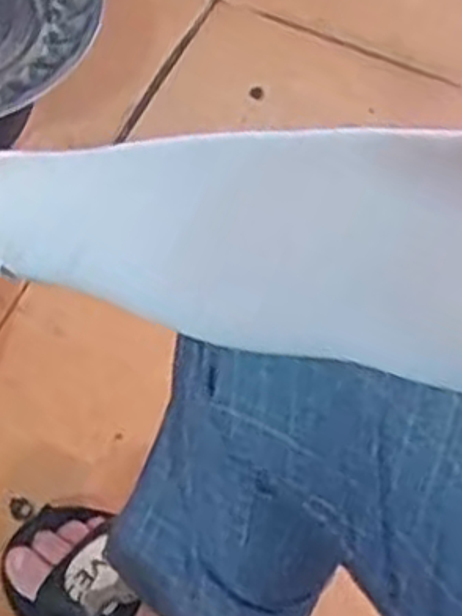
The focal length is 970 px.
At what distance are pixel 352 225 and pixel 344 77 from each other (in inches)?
34.38

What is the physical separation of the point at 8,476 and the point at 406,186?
598mm

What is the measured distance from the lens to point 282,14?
125.5 centimetres

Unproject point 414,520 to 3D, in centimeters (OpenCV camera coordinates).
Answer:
(7.6, 8.8, 45.4)

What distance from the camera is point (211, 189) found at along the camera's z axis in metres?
0.364

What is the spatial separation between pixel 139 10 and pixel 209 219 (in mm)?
957

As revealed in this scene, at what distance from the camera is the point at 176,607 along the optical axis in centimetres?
64.6

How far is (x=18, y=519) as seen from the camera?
0.823 metres

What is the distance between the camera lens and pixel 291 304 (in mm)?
366

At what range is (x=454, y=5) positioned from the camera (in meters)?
1.354

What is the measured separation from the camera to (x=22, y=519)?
32.48 inches

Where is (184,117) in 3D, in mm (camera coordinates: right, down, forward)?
(-51, -216, 1094)

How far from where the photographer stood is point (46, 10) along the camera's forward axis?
0.886 metres

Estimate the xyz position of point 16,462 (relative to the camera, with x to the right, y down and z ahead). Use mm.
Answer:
(-182, 130, 843)

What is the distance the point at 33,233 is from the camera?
1.406 ft
